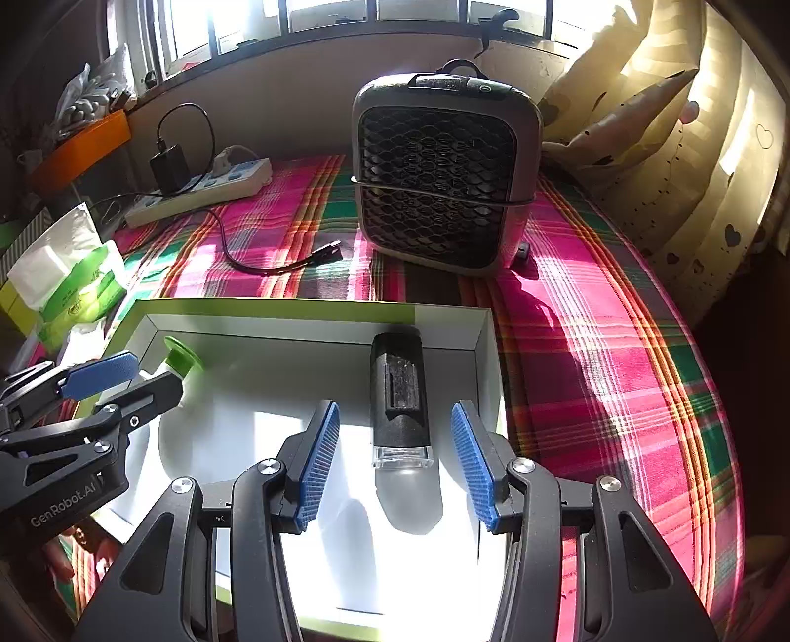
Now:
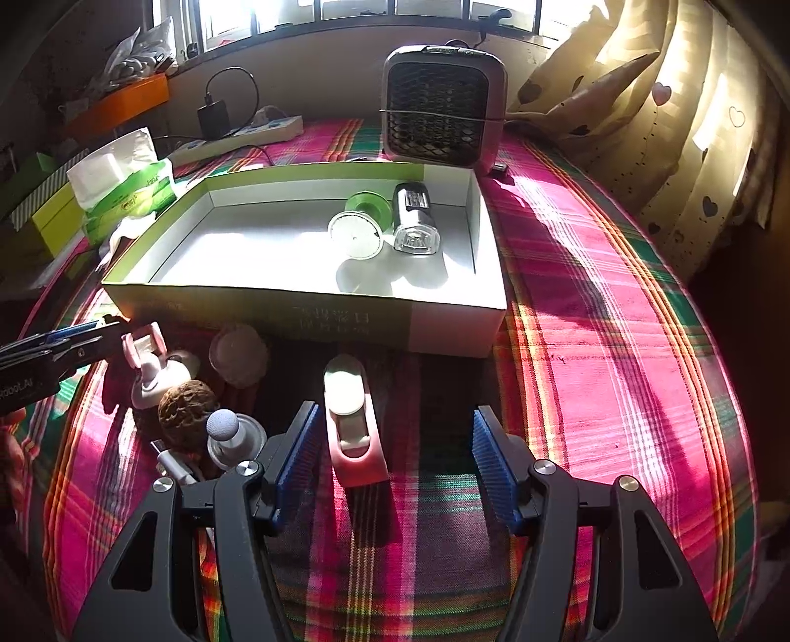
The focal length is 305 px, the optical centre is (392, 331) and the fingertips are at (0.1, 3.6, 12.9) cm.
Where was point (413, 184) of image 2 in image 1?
[401, 333]
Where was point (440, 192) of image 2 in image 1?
[440, 335]
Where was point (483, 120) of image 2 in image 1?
[504, 206]
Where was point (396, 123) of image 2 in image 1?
[376, 203]
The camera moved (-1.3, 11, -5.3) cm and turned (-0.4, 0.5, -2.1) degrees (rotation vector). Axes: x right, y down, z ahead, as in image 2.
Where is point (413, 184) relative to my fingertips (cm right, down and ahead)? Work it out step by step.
In image 1: (401, 333)
Lens distortion: too large to triangulate
Depth by eye: about 20.6 cm
Right of the camera: about 1.6 cm
Down from the camera: about -10.8 cm
From the fingertips = (right, down, depth) - fingertips = (1.6, -10.8, 20.6) - (0.1, 3.6, 12.9) = (1.5, -14.4, 7.7) cm
Between the fingers? no
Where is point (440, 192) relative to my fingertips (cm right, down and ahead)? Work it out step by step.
In image 1: (440, 335)
Lens distortion: too large to triangulate
Depth by eye: about 21.6 cm
Right of the camera: about 3.7 cm
Down from the camera: about -10.8 cm
From the fingertips = (right, down, depth) - fingertips = (3.7, -10.8, 21.6) - (0.1, 3.6, 12.9) = (3.6, -14.4, 8.7) cm
Between the fingers? no
